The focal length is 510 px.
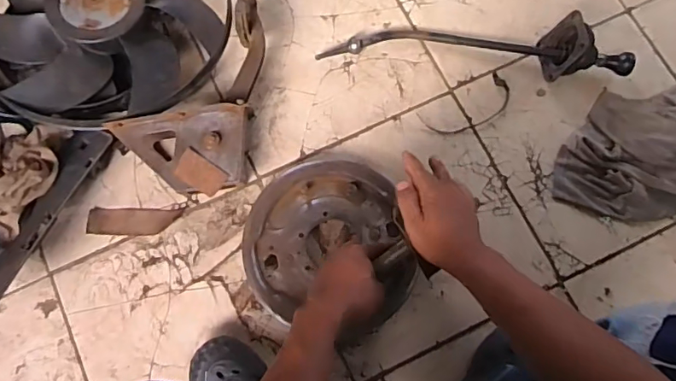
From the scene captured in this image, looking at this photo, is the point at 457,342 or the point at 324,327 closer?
the point at 324,327

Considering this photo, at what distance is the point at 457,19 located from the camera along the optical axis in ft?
3.354

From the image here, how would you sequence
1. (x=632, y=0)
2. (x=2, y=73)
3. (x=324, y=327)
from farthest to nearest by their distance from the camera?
(x=632, y=0), (x=2, y=73), (x=324, y=327)

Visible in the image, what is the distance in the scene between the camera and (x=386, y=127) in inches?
37.74

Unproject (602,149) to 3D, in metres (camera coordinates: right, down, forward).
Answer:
(0.471, -0.073, 0.919)

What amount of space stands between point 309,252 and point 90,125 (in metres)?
0.426

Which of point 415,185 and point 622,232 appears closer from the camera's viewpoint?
point 415,185

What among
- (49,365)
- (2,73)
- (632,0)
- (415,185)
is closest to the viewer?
(415,185)

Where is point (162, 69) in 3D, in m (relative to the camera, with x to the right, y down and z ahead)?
(-0.308, -0.211, 0.903)

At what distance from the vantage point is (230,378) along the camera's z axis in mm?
743

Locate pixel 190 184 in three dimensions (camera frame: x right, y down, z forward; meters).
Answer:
(-0.248, -0.010, 0.860)

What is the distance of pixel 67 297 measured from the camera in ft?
2.714

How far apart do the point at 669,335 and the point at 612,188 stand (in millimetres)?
498

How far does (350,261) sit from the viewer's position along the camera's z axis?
1.807 ft

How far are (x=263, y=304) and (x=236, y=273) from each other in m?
0.076

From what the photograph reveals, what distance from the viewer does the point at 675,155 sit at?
0.876 metres

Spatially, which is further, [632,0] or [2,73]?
[632,0]

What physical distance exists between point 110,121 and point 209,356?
418 millimetres

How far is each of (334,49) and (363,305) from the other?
0.601 meters

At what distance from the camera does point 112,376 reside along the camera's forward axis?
0.791 meters

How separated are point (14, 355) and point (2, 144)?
1.119 feet

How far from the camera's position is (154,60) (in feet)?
2.948

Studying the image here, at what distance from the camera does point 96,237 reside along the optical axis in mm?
863
